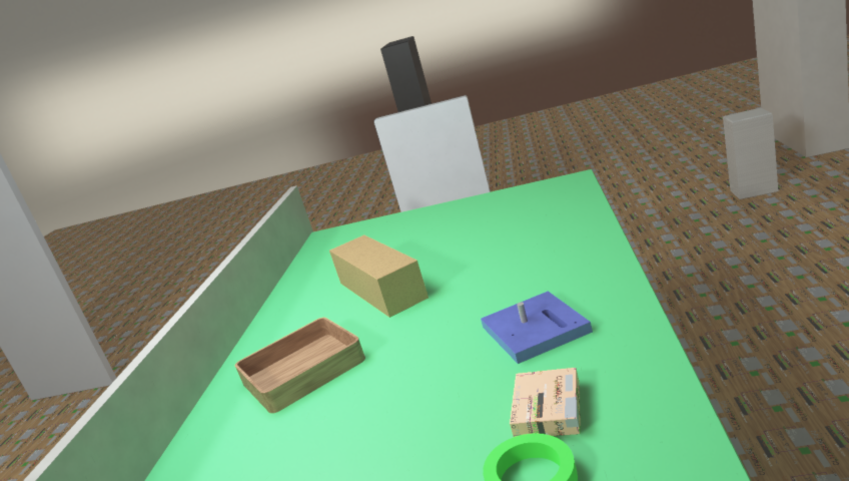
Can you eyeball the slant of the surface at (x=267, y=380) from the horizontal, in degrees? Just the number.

0

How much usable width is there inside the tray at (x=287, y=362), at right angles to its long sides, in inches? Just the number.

6

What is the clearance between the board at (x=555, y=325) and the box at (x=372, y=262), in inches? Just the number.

8

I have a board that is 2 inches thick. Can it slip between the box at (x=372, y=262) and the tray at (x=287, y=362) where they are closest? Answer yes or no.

Yes.

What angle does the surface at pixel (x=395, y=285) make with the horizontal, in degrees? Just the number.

90

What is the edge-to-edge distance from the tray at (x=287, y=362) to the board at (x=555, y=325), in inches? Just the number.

8

